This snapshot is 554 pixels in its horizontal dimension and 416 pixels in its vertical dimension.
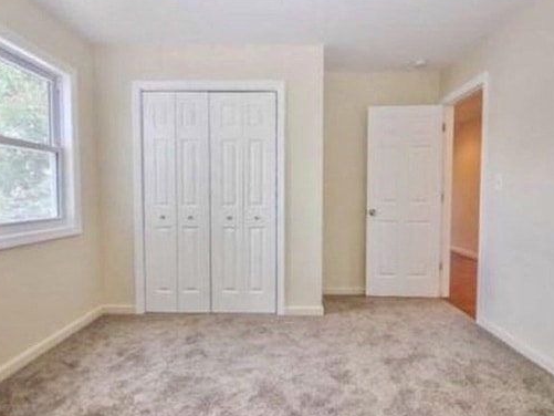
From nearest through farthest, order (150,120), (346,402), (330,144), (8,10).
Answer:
(346,402) → (8,10) → (150,120) → (330,144)

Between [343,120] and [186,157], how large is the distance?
182cm

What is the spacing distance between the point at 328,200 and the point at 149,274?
203 centimetres

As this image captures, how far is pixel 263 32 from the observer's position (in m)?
3.34

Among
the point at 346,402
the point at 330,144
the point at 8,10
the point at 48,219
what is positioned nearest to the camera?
the point at 346,402

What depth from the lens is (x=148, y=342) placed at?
3.06 m

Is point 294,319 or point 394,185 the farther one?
point 394,185

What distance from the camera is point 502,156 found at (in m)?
3.10

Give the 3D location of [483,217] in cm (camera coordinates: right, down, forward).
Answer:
(175, 8, 336)

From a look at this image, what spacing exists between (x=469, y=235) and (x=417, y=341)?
4.38 meters

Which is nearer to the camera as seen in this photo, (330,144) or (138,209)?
(138,209)

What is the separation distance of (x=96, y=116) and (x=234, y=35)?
1.46 metres

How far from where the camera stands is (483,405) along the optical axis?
2125mm

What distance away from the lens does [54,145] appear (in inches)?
127

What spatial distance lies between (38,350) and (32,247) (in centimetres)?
72

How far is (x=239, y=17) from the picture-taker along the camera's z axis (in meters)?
3.04

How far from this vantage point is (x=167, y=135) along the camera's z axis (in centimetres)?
369

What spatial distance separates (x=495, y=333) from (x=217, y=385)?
2197 mm

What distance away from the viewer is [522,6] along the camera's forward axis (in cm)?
279

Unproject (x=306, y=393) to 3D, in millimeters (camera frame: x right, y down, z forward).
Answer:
(169, 1044, 2266)

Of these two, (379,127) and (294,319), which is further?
(379,127)

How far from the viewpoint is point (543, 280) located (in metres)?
2.59

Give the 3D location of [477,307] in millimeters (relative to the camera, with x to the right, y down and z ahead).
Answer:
(1741, 859, 3460)
